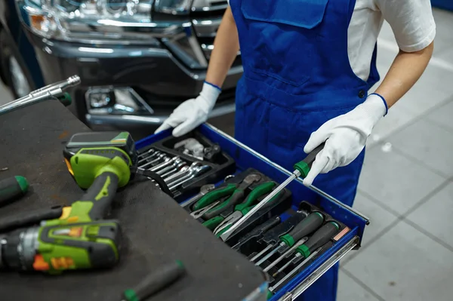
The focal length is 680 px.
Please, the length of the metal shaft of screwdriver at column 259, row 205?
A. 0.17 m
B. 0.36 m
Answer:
A
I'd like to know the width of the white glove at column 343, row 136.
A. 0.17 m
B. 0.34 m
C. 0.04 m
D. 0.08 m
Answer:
D
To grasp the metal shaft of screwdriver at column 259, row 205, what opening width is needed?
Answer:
0.01 m
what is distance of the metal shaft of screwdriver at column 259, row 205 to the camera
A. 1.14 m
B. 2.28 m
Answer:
A
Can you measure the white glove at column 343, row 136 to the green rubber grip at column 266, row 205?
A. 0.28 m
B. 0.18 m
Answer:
B
